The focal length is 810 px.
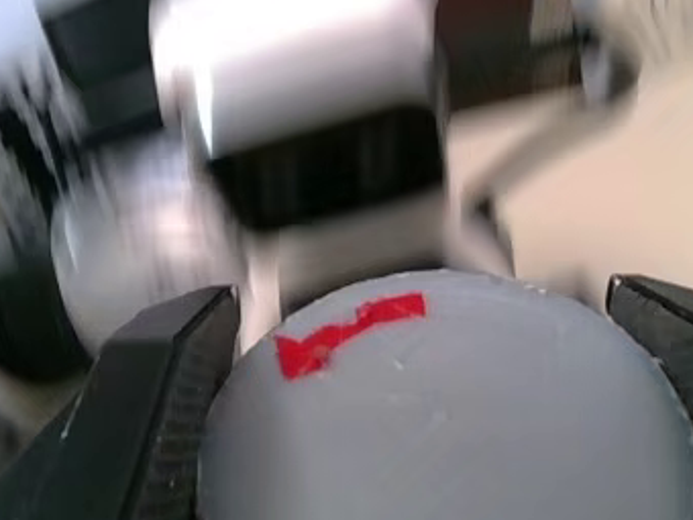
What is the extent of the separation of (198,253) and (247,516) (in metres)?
0.176

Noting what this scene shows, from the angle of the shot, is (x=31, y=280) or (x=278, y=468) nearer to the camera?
(x=278, y=468)

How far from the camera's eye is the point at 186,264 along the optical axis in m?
0.244

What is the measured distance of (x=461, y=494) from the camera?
0.072m

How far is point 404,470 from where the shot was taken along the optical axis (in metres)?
0.074

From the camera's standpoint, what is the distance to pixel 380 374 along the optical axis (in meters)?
0.083

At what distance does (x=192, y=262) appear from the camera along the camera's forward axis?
24.4 cm

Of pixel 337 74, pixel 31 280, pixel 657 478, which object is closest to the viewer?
pixel 657 478

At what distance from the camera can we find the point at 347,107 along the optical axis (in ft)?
0.421

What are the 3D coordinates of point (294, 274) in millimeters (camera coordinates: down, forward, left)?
(3, 167, 10)

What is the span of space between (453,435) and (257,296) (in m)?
0.103

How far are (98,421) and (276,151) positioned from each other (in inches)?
2.85

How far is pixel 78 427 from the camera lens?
7.0 centimetres

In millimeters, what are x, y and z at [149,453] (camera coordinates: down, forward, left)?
(16, 67, 16)

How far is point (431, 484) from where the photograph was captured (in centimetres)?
7.3

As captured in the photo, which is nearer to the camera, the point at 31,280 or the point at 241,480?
the point at 241,480

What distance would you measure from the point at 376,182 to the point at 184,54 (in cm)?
4.2

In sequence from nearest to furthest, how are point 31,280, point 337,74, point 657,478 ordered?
point 657,478 → point 337,74 → point 31,280

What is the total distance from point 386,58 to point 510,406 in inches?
2.51

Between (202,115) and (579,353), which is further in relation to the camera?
(202,115)

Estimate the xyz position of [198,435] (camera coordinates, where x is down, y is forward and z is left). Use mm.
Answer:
(18, 82, 15)

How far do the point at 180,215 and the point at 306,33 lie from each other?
0.127 meters

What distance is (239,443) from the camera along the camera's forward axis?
3.08 inches
